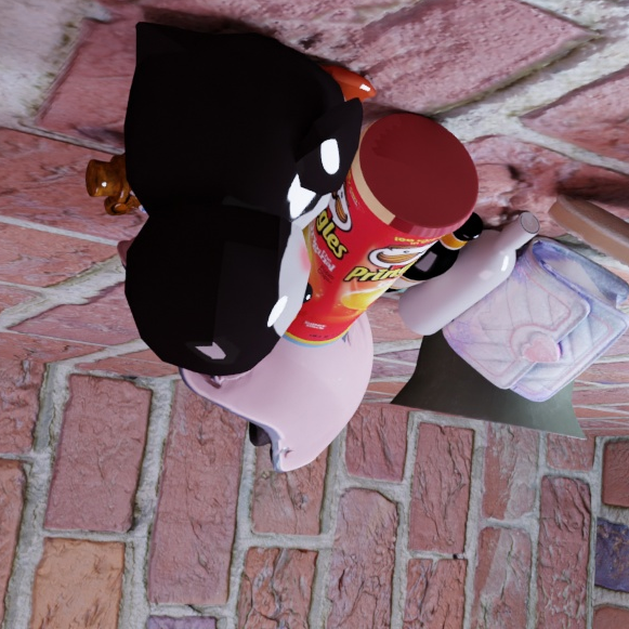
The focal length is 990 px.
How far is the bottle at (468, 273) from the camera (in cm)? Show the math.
Edge pixels: (404, 324), (539, 222)
True size across the view ≈ 15.5 cm
Size in the image = √((539 − 404)² + (324 − 222)²) = 169 px
Depth = focal length × true size / size in the image = 990 × 15.5 / 169 = 90.8 cm
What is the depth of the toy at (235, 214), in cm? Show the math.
Edge pixels: (243, 33), (243, 372)
True size across the view ≈ 19.1 cm
Size in the image = 372 − 33 = 339 px
Depth = focal length × true size / size in the image = 990 × 19.1 / 339 = 55.8 cm
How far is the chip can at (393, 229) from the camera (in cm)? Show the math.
Edge pixels: (440, 124), (313, 345)
True size across the view ≈ 18.3 cm
Size in the image = √((440 − 313)² + (345 − 124)²) = 255 px
Depth = focal length × true size / size in the image = 990 × 18.3 / 255 = 71.0 cm
